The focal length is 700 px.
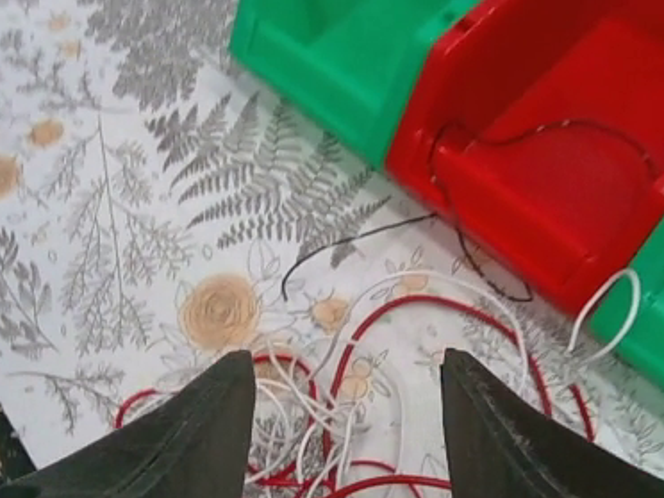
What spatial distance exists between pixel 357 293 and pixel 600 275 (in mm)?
116

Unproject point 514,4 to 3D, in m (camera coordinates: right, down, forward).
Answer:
(0.082, -0.110, 0.316)

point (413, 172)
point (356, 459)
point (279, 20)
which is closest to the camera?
point (356, 459)

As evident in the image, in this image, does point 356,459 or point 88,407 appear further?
point 88,407

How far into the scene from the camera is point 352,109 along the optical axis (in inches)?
13.62

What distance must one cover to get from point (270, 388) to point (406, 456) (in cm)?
7.1

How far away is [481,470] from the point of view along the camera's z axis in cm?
10.3

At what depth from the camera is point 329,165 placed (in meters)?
0.384

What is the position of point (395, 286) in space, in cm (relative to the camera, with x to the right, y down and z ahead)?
(3.1, 1.8, 34.2)

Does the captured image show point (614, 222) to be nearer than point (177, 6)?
Yes

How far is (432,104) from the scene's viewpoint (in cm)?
31.6

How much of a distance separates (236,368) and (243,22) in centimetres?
29.1

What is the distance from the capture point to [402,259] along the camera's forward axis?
34.8 cm

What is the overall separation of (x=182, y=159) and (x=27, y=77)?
0.138 m

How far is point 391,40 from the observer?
1.357 feet

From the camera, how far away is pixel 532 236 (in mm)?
296

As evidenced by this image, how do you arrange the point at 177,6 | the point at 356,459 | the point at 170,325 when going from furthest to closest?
the point at 177,6 > the point at 170,325 > the point at 356,459

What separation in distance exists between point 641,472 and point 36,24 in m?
0.497

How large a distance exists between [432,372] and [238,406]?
204 millimetres

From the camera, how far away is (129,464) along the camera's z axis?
8.5cm

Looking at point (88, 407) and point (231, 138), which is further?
point (231, 138)

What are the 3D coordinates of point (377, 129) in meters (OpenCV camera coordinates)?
(0.022, -0.057, 0.337)

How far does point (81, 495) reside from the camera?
7.3 cm
